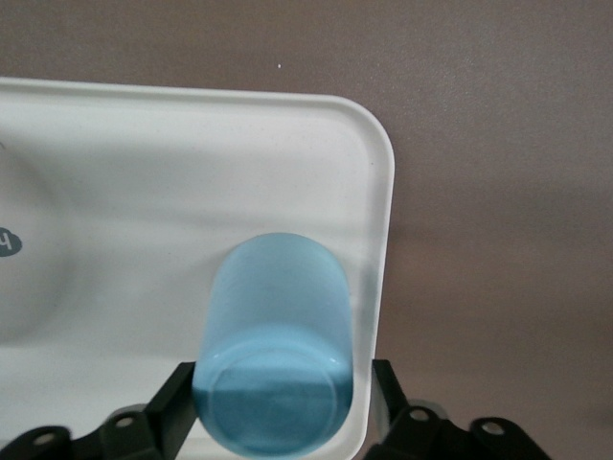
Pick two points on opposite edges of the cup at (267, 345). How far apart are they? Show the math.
Real size ~ 5.5 cm
Edges: (201, 345), (351, 345)
Size in the image = 351 - 201 = 150 px
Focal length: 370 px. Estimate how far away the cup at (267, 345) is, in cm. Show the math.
Distance = focal length * real size / size in the image = 370 * 5.5 / 150 = 13.6 cm
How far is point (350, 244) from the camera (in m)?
0.198
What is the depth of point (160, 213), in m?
0.188
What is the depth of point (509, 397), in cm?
23.4
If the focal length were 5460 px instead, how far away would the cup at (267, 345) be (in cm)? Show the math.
Distance = focal length * real size / size in the image = 5460 * 5.5 / 150 = 200.2 cm
